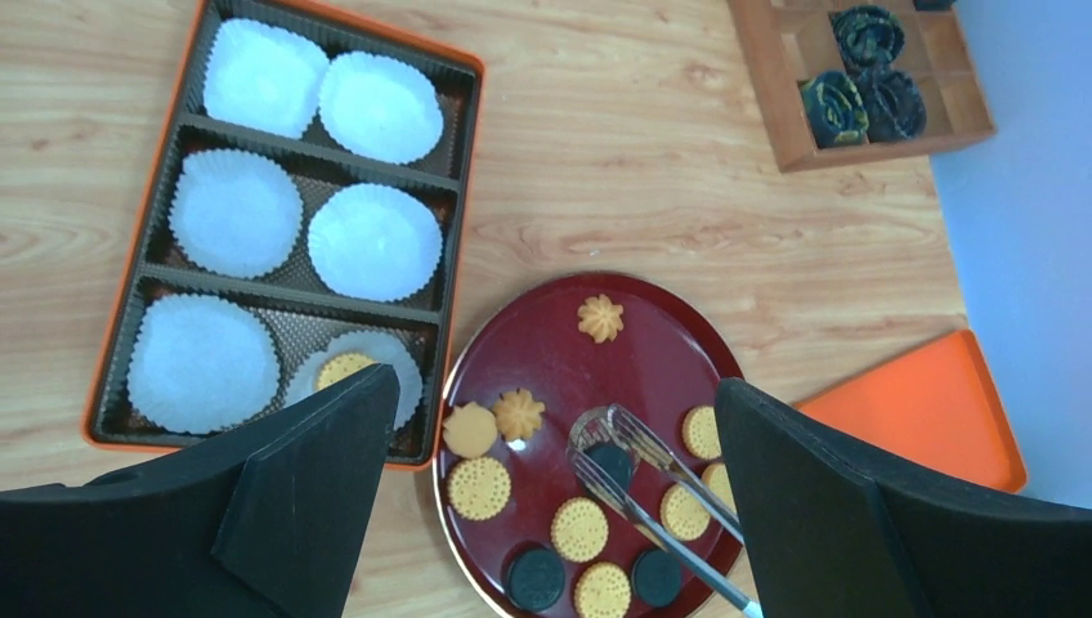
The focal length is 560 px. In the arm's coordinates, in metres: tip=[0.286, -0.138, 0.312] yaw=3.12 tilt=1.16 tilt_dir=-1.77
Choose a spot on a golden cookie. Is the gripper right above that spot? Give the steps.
Golden cookie: at (578, 528)
Where the gripper would land: (412, 428)
Error right in the picture: about 0.138 m
Error up in the picture: about -0.073 m
Picture right, in the arm's axes = (cos(yaw), sin(yaw)) = (cos(3.12), sin(3.12)) = (-1.000, 0.022)
Picture up, in the arm's axes = (-sin(yaw), cos(yaw)) = (-0.022, -1.000)
Move = error right * picture right + error up * picture up = 0.138 * (-1.000, 0.022) + (-0.073) * (-0.022, -1.000) = (-0.136, 0.076) m
Goal = tip + move = (0.286, -0.138) + (-0.136, 0.076) = (0.150, -0.062) m
Distance to move = sqrt((-0.136)^2 + 0.076^2) = 0.156 m
Lined up (within 0.02 m)? 0.156 >= 0.02, so no
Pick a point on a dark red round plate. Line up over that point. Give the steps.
Dark red round plate: at (653, 372)
Where the gripper would land: (412, 428)
Error right in the picture: about 0.214 m
Error up in the picture: about 0.059 m
Picture right, in the arm's axes = (cos(yaw), sin(yaw)) = (cos(3.12), sin(3.12)) = (-1.000, 0.022)
Picture up, in the arm's axes = (-sin(yaw), cos(yaw)) = (-0.022, -1.000)
Move = error right * picture right + error up * picture up = 0.214 * (-1.000, 0.022) + 0.059 * (-0.022, -1.000) = (-0.215, -0.054) m
Goal = tip + move = (0.286, -0.138) + (-0.215, -0.054) = (0.071, -0.192) m
Distance to move = sqrt((-0.215)^2 + (-0.054)^2) = 0.222 m
Already lined up (within 0.02 m)? 0.222 >= 0.02, so no
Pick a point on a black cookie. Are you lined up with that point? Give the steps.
Black cookie: at (536, 572)
Where the gripper would land: (412, 428)
Error right in the picture: about 0.102 m
Error up in the picture: about -0.104 m
Picture right, in the arm's axes = (cos(yaw), sin(yaw)) = (cos(3.12), sin(3.12)) = (-1.000, 0.022)
Picture up, in the arm's axes = (-sin(yaw), cos(yaw)) = (-0.022, -1.000)
Move = error right * picture right + error up * picture up = 0.102 * (-1.000, 0.022) + (-0.104) * (-0.022, -1.000) = (-0.100, 0.106) m
Goal = tip + move = (0.286, -0.138) + (-0.100, 0.106) = (0.186, -0.032) m
Distance to move = sqrt((-0.100)^2 + 0.106^2) = 0.146 m
Lined up (within 0.02 m)? 0.146 >= 0.02, so no
